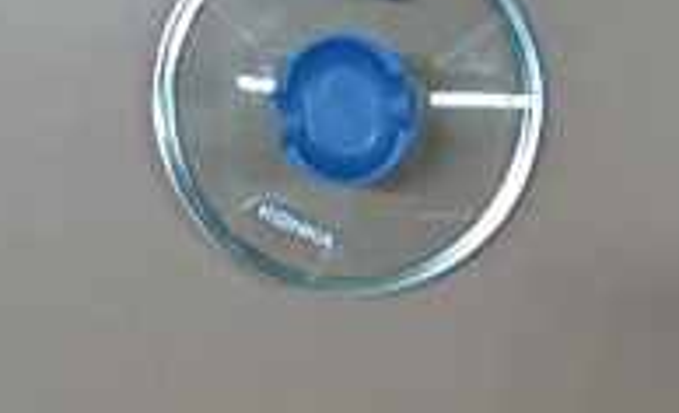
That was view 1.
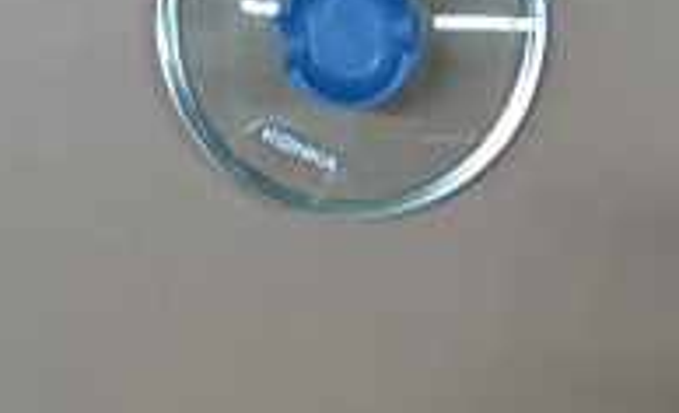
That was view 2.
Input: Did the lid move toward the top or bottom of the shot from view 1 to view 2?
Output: top
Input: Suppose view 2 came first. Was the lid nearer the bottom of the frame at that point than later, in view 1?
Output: no
